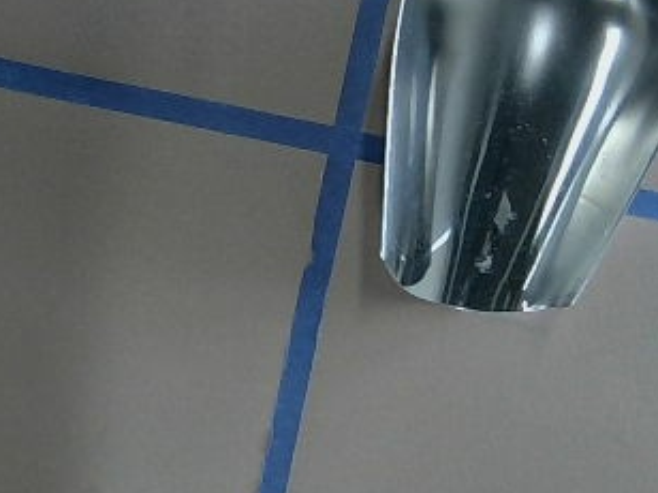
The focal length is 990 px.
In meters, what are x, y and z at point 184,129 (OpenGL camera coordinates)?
(-0.050, 0.041, -0.341)

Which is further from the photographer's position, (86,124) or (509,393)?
(509,393)

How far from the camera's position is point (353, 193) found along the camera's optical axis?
1.146 ft

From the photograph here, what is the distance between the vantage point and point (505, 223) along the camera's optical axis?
0.332 m

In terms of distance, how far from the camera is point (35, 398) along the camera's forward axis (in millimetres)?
341

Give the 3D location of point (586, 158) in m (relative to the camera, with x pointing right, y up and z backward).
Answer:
(0.083, 0.028, -0.326)

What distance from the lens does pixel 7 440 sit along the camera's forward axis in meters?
0.341

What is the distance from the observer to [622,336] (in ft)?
1.194

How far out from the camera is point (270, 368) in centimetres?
35.0

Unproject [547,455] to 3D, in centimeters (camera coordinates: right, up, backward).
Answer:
(7.9, -7.6, -36.4)

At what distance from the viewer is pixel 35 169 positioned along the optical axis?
0.336 meters

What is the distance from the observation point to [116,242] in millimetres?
341

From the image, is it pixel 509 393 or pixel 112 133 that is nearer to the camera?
pixel 112 133

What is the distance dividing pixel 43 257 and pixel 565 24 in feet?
0.623

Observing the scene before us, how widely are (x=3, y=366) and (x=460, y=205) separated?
0.167 meters

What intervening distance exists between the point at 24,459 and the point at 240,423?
7.7 centimetres

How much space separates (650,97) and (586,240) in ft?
0.164

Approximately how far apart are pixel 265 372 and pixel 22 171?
0.362 ft

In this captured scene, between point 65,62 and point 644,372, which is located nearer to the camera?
point 65,62

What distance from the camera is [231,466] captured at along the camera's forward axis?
350 millimetres

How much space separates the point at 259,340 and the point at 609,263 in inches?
5.06
